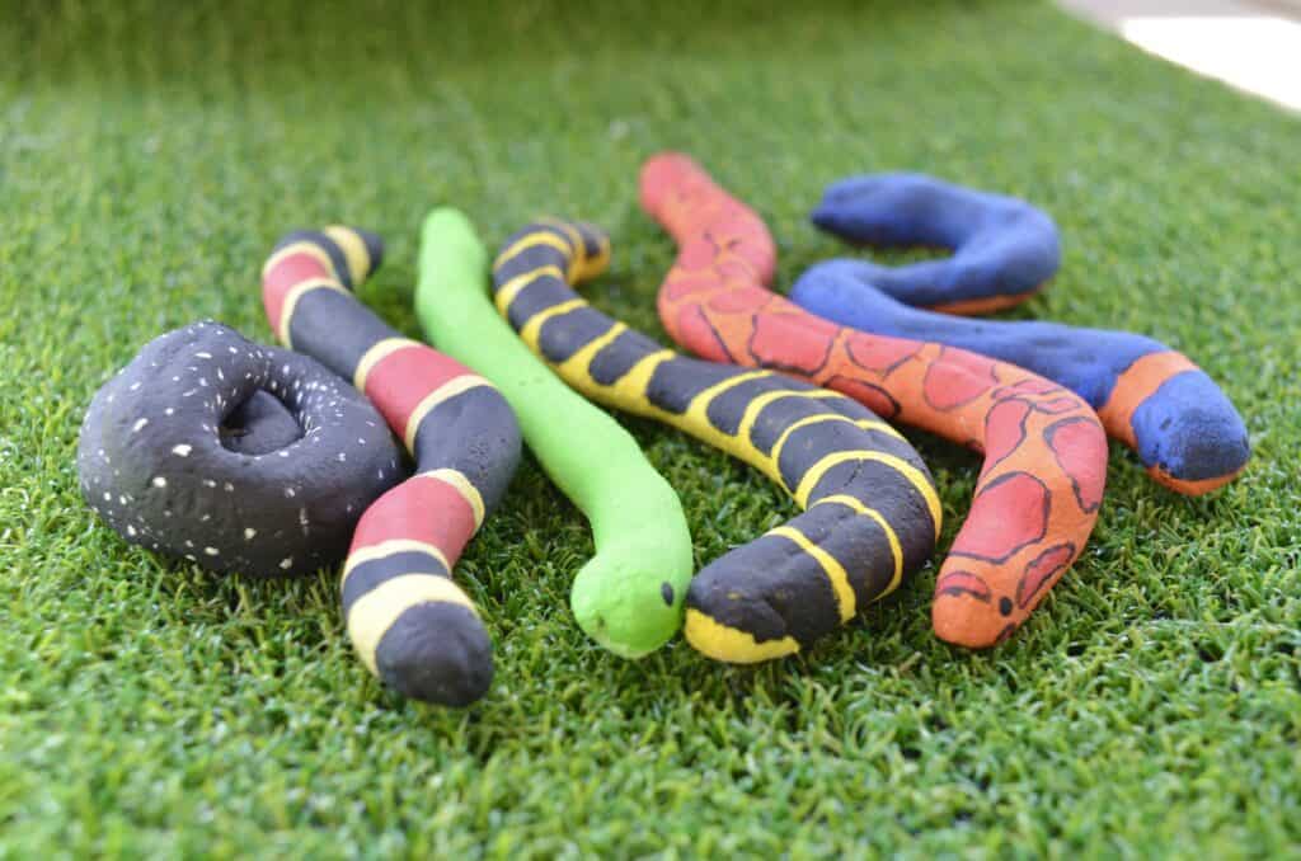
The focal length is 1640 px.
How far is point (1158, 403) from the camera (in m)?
0.326
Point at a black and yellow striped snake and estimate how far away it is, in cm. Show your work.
Location: (751, 428)
Endpoints: (508, 240), (887, 592)
Size in pixels = √((887 − 508)² + (592 − 240)²) = 517 px
Actual size ≈ 10.0 cm
Depth = focal length × actual size / size in pixels = 1640 × 10.0 / 517 = 31.7 cm
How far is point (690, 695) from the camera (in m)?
0.287
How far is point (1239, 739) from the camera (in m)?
0.273
